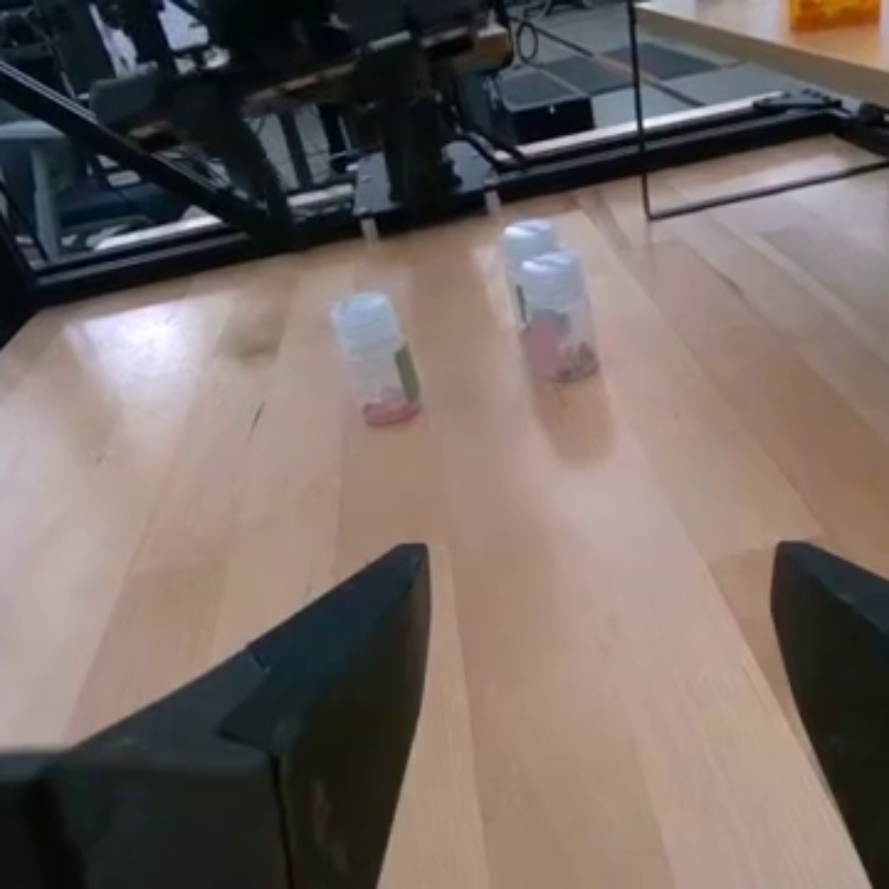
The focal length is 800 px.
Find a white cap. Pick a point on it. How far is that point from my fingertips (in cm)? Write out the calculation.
Where the fingertips would meet: pixel (616, 578), depth ≈ 10.9 cm
White cap: pixel (551, 272), depth ≈ 39.8 cm
Forward = object depth - fingertip depth = 39.8 - 10.9 = 28.9 cm
Right of the fingertips ≈ -0.4 cm
Down from the fingertips ≈ -10.3 cm
Total distance = √(forward² + right² + down²) = √(28.9² + (-0.4)² + (-10.3)²) = 30.7 cm
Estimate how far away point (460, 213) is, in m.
0.70
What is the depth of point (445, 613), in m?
0.29
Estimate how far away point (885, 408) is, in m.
0.36
